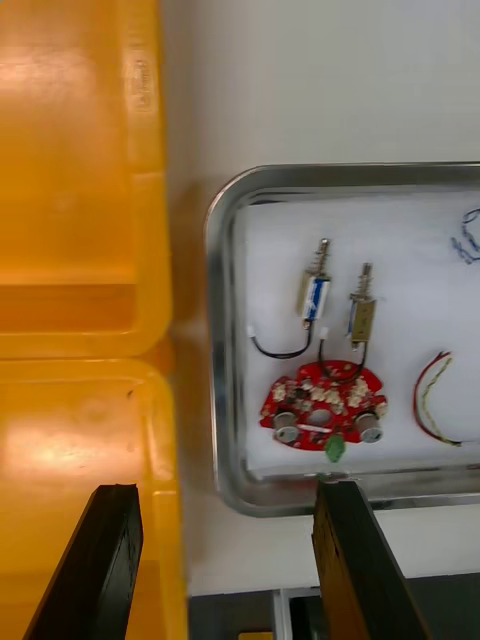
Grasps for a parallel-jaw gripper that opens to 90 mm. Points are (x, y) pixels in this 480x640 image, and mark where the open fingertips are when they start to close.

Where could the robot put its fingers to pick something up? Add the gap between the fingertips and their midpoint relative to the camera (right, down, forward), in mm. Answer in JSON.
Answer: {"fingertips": [[339, 321], [379, 322]], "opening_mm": 29, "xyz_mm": [90, 8, 275]}

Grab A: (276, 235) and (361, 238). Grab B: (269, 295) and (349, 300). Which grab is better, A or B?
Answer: B

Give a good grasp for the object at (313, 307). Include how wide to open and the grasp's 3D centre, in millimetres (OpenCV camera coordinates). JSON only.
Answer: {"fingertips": [[285, 284], [339, 288]], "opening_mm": 37, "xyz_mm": [55, -16, 262]}

